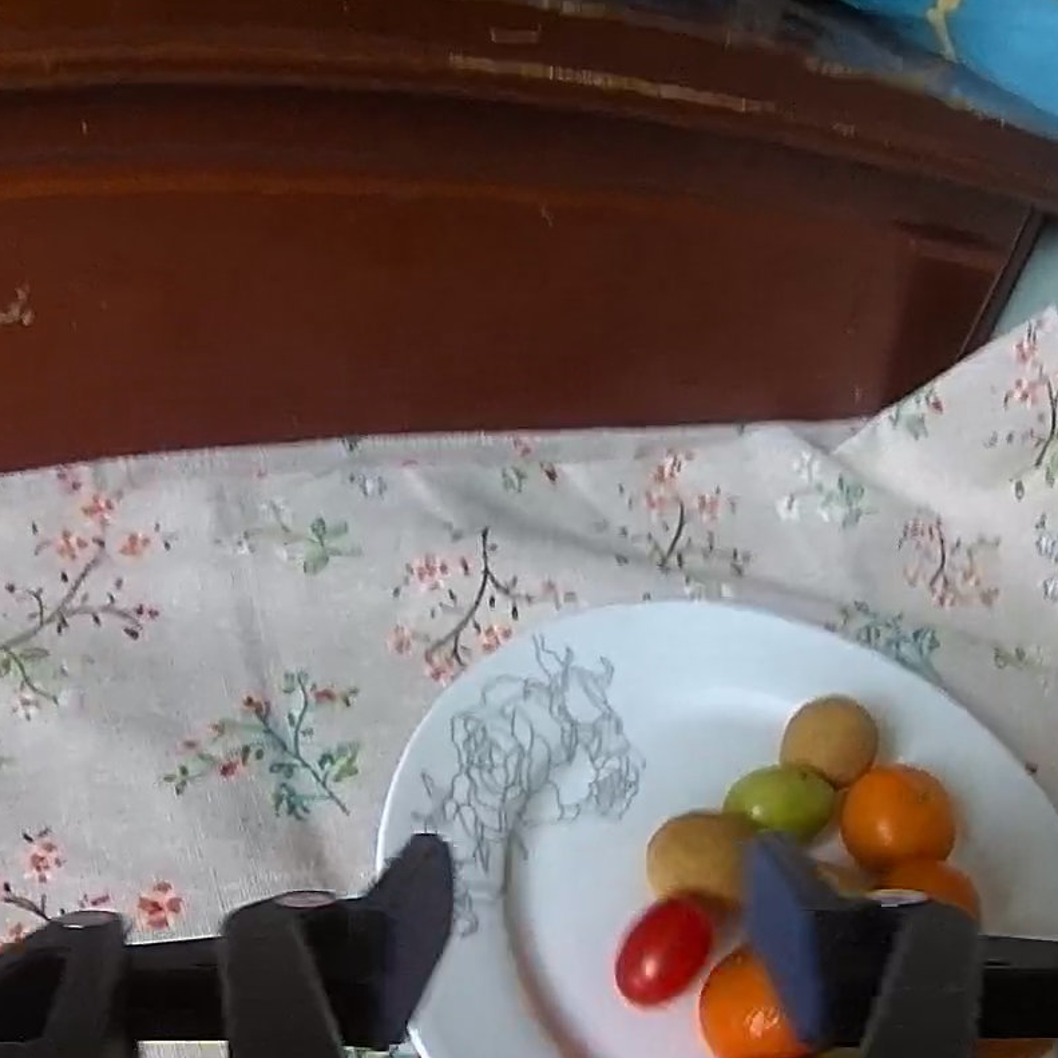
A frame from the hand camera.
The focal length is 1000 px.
Does the red cherry tomato located at x=666, y=950 measure under 1.8 in across? Write 1 for yes and 0 for no.
Answer:
1
Assuming the red cherry tomato located at x=666, y=950 stays put, should the white plate located at x=599, y=726 be carried down or up in the picture to reach it?
Answer:
down
